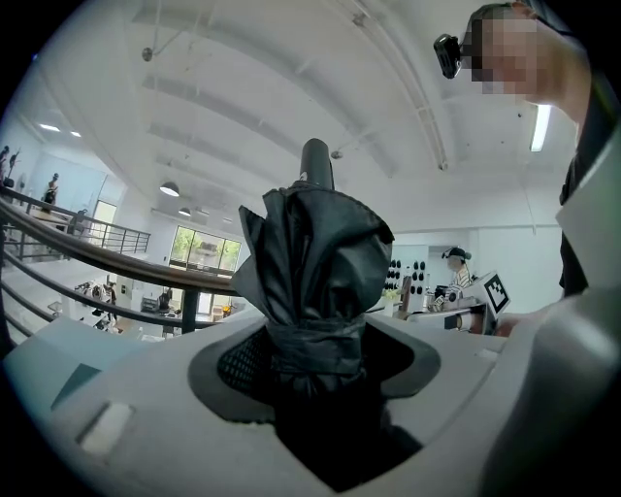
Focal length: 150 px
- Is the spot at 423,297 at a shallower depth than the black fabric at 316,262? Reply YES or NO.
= NO
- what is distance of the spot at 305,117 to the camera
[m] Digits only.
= 2.28
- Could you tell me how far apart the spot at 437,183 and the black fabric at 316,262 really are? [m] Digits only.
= 3.68
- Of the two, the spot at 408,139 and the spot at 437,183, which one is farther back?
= spot at 437,183
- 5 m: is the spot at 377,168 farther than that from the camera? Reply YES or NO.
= NO
